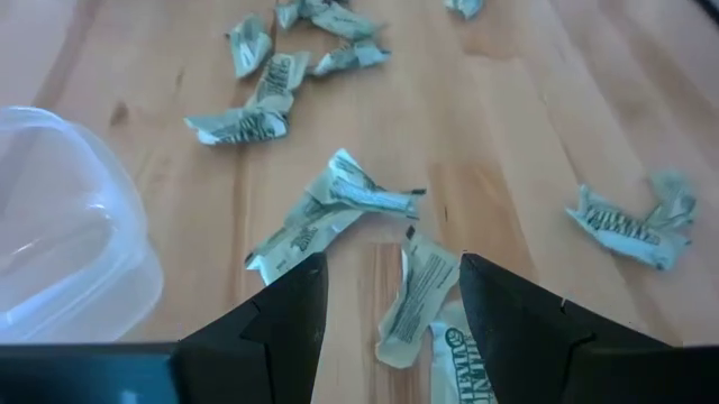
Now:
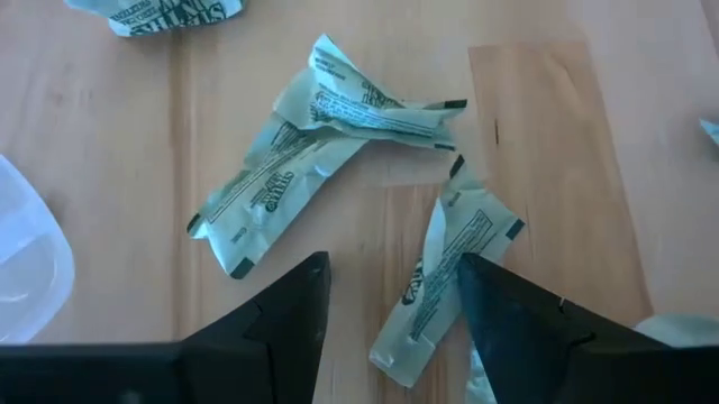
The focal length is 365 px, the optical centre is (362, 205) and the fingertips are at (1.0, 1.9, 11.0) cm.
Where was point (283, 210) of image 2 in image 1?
[310, 250]
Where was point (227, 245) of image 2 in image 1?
[273, 271]
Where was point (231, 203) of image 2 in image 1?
[277, 245]
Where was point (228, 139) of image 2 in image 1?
[272, 209]
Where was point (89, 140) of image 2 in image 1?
[177, 205]
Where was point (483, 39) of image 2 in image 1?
[436, 155]
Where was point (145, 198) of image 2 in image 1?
[213, 243]
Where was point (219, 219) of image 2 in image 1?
[269, 253]
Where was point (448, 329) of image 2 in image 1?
[421, 335]
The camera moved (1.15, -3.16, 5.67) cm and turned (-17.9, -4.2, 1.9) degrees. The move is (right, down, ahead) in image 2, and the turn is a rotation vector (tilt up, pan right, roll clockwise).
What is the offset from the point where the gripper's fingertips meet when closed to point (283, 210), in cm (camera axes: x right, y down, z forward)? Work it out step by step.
In image 1: (310, 250)
Lens distortion: small
Corrected for the turn = (310, 250) rotated by (17.9, 4.2, -1.9) degrees = (337, 136)
Disparity in y = 136 − 210 = -74 px
Pixels from centre = 136 − 205 = -69 px
Depth = (focal length × move down − pixels from centre × move ahead) ÷ disparity = (365 × (-3.16) − (-69) × 5.67) ÷ (-74) = (-1153.4 − (-391.23)) ÷ (-74) = -762.17 ÷ (-74) = 10.3 cm
Right of the camera = (x − centre x) × depth ÷ focal length = (283 − 362) × 10.3 ÷ 365 = -2.2 cm
Down from the camera = (y − centre y) × depth ÷ focal length = (210 − 205) × 10.3 ÷ 365 = 0.1 cm
From the fingertips = (right, down, depth) − fingertips = (-2.2, 0.1, 10.3) − (1.0, 1.9, 11.0) = (-3.2, -1.8, -0.7) cm
Would closing now pinch that exact spot? no
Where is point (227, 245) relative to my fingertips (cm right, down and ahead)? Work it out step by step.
In image 1: (273, 271)
Lens distortion: small
Corrected for the turn = (273, 271) rotated by (17.9, 4.2, -1.9) degrees = (302, 158)
Disparity in y = 158 − 245 = -87 px
Pixels from centre = 158 − 205 = -47 px
Depth = (focal length × move down − pixels from centre × move ahead) ÷ disparity = (365 × (-3.16) − (-47) × 5.67) ÷ (-87) = (-1153.4 − (-266.49)) ÷ (-87) = -886.91 ÷ (-87) = 10.2 cm
Right of the camera = (x − centre x) × depth ÷ focal length = (227 − 362) × 10.2 ÷ 365 = -3.8 cm
Down from the camera = (y − centre y) × depth ÷ focal length = (245 − 205) × 10.2 ÷ 365 = 1.1 cm
From the fingertips = (right, down, depth) − fingertips = (-3.8, 1.1, 10.2) − (1.0, 1.9, 11.0) = (-4.8, -0.8, -0.8) cm
Would closing now pinch that exact spot? maybe
